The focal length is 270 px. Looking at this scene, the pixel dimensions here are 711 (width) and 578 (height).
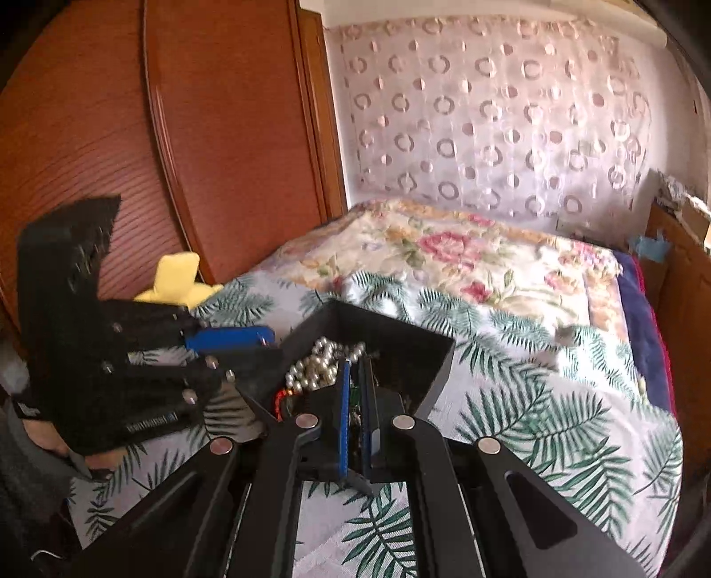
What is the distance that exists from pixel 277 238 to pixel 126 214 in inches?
26.32

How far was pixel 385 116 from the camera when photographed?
171.6 centimetres

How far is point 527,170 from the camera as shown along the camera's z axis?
4.630 ft

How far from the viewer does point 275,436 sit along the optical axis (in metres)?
0.070

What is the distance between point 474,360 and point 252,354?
0.678 feet

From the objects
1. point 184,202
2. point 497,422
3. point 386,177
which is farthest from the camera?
point 386,177

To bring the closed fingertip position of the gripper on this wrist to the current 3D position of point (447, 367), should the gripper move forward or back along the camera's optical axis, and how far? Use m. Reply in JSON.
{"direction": "forward", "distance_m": 0.073}

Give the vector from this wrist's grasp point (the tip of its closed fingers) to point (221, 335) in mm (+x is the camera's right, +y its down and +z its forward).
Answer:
(-86, -14, 31)

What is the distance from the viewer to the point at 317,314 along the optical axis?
0.840ft

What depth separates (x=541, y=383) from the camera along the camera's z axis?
0.210 m

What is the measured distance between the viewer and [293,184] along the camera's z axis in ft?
3.745

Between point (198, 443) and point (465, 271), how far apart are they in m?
0.873

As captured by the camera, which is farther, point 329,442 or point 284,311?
point 284,311

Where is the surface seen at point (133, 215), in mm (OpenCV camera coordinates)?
(-691, -265, 618)

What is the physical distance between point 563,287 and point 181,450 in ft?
3.433

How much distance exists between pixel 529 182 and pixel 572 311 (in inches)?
50.20

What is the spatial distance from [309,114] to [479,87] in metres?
1.165

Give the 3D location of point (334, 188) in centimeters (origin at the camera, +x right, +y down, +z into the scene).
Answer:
(-15.5, -90.3, 209.3)

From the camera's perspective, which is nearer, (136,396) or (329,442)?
(329,442)

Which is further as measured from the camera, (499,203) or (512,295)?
(499,203)

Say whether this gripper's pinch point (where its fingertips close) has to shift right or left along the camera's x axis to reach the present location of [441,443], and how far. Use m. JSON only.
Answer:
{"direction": "right", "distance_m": 0.023}

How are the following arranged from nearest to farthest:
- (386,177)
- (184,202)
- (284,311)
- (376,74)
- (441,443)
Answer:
(441,443) → (284,311) → (184,202) → (376,74) → (386,177)

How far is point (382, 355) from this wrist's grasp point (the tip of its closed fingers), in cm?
12.6

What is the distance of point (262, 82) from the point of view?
79.6 centimetres

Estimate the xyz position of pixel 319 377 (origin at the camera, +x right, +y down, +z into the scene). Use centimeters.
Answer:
(-2.9, 6.6, 22.6)

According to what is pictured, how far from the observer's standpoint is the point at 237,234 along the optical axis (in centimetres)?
96.9

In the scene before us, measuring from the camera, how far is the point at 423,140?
170.1 centimetres
